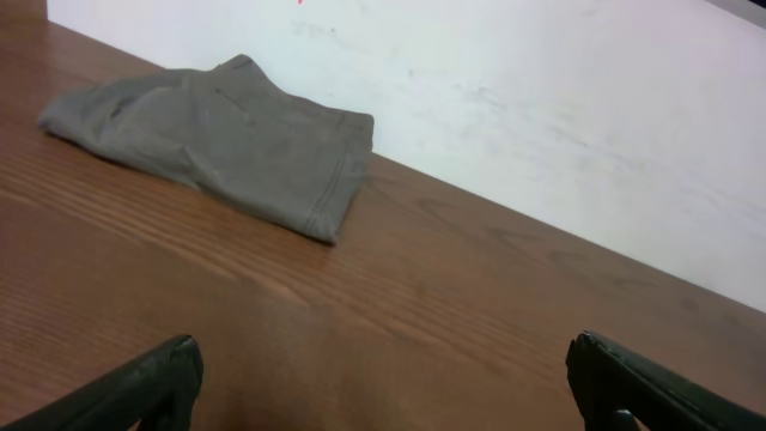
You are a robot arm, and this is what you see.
remaining fingertip advance to the grey fabric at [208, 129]	34.1 cm.
sideways offset of the grey fabric from fingertips	Left by 18.9 cm.
